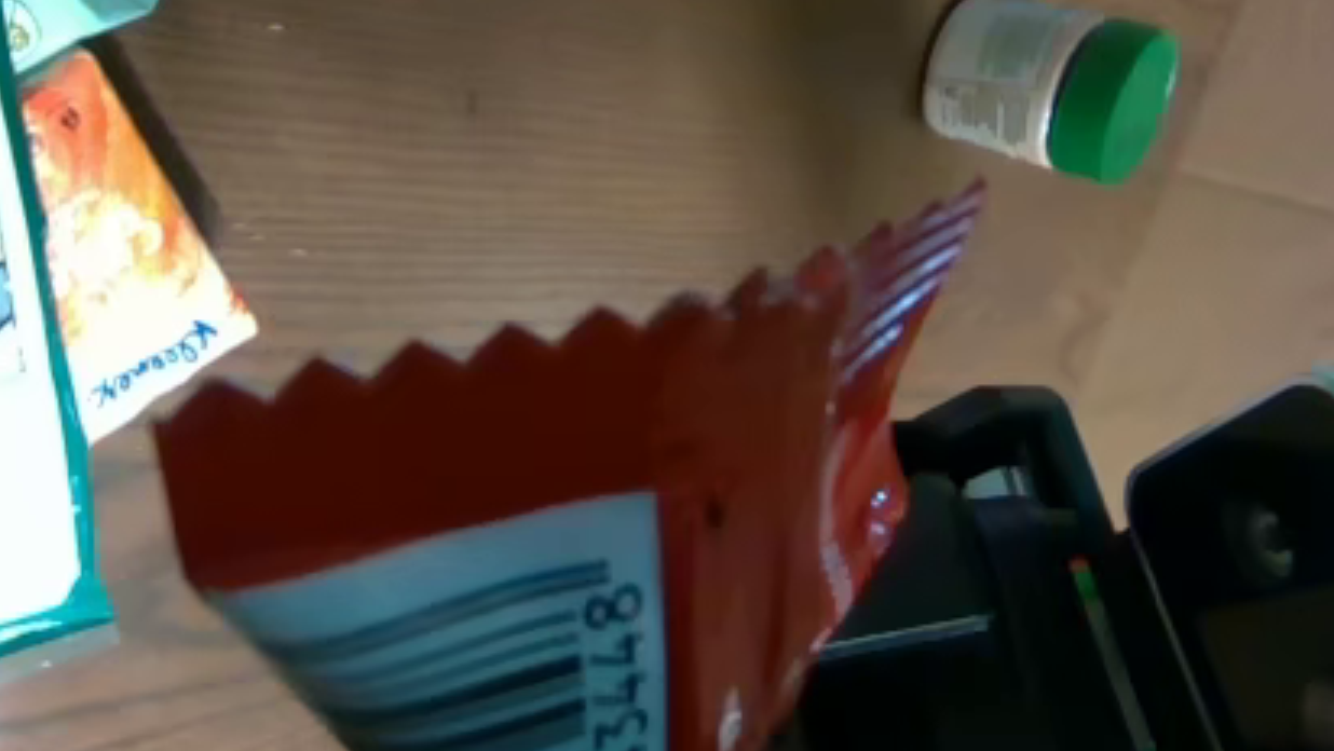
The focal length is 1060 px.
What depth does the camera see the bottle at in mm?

From the lens, the bottle is about 427 mm away.

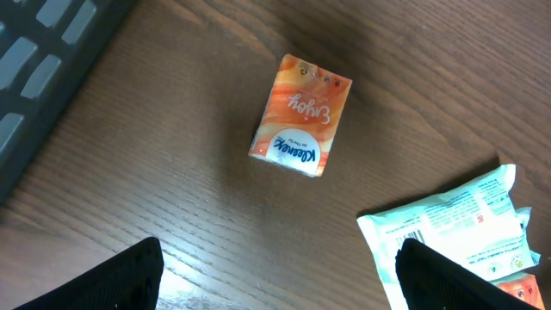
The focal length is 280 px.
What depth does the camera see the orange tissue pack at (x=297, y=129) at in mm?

From the lens, the orange tissue pack at (x=297, y=129) is about 192 mm away.

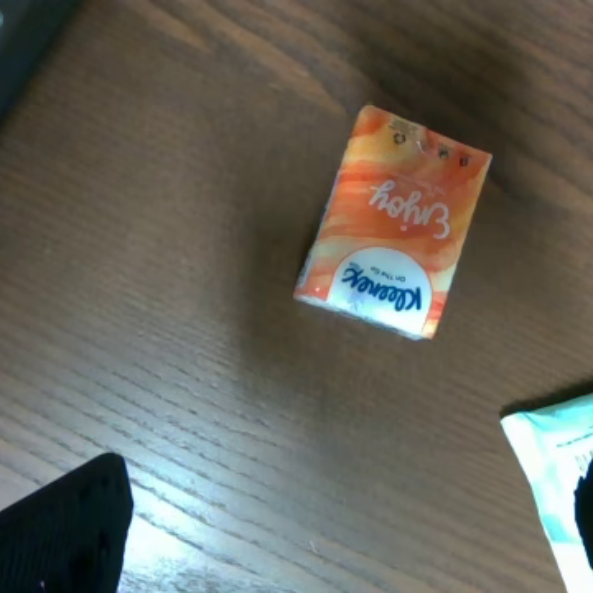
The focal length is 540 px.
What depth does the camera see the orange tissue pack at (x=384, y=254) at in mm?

From the lens, the orange tissue pack at (x=384, y=254) is about 191 mm away.

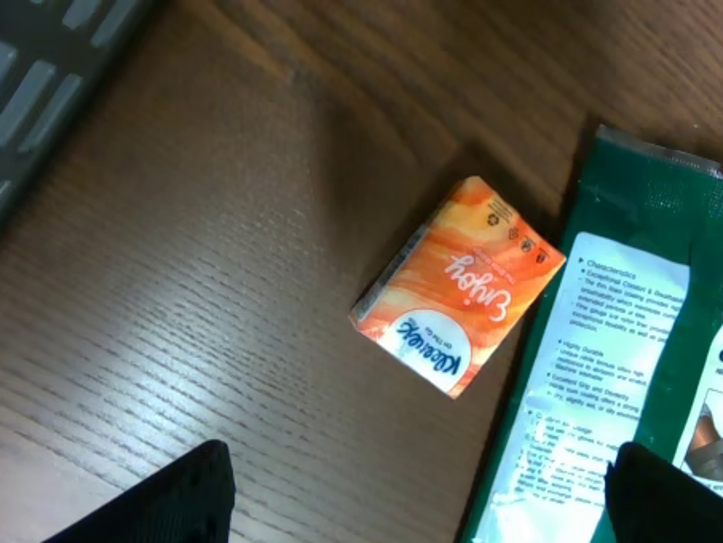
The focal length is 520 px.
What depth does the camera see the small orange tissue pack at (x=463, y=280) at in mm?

From the lens, the small orange tissue pack at (x=463, y=280) is about 202 mm away.

